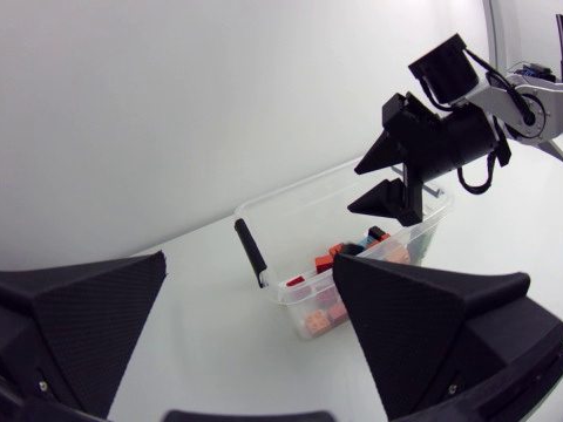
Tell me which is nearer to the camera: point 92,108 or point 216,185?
point 92,108

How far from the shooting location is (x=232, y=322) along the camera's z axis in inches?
17.03

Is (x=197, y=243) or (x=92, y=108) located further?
(x=197, y=243)

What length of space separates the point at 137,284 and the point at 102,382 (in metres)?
0.039

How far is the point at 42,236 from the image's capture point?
1.628ft

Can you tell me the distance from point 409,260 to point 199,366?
1.211ft

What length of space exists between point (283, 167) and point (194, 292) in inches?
15.57

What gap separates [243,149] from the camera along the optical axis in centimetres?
63.4

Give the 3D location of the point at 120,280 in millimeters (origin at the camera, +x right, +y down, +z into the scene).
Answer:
(-51, 24, 72)

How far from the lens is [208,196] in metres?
0.657

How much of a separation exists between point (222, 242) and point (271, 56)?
17.92 inches

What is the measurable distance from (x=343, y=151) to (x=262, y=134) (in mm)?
271

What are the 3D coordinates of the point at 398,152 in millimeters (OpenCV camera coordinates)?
(142, -67, 293)

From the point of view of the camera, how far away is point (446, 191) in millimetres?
328

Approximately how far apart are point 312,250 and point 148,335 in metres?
0.353

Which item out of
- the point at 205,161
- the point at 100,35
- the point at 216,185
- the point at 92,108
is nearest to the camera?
the point at 100,35

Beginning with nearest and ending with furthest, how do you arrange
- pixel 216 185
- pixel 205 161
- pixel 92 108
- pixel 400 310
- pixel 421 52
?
pixel 400 310 → pixel 92 108 → pixel 205 161 → pixel 216 185 → pixel 421 52

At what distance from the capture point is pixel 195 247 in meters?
0.616

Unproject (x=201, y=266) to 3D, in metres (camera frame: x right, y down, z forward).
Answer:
(-0.175, 0.125, 0.560)

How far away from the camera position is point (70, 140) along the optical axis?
0.436 metres

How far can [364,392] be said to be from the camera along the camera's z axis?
29.6 centimetres

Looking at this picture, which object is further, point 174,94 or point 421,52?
point 421,52

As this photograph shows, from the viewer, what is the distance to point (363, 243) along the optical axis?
0.501 m
